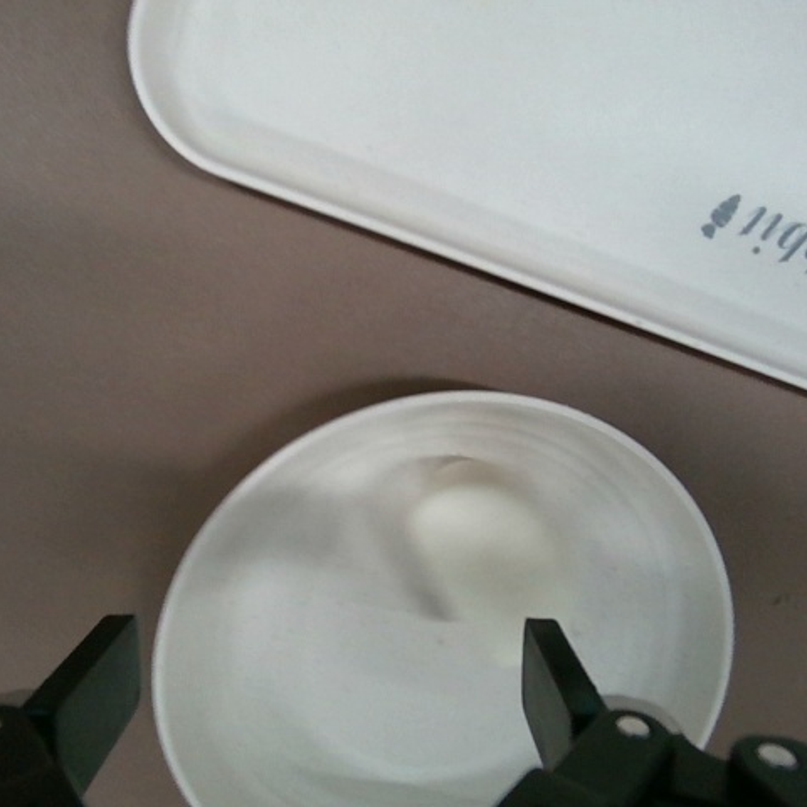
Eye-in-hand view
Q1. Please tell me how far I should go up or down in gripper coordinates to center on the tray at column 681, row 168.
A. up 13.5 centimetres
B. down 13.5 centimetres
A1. A

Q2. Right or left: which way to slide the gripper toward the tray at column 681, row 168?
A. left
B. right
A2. B

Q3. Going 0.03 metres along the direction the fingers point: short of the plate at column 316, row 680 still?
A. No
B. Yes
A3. B

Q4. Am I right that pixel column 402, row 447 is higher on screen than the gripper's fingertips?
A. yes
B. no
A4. A

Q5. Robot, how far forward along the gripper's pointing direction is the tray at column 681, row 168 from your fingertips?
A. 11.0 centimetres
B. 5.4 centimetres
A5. B

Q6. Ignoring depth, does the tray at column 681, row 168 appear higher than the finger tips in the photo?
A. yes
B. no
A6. A

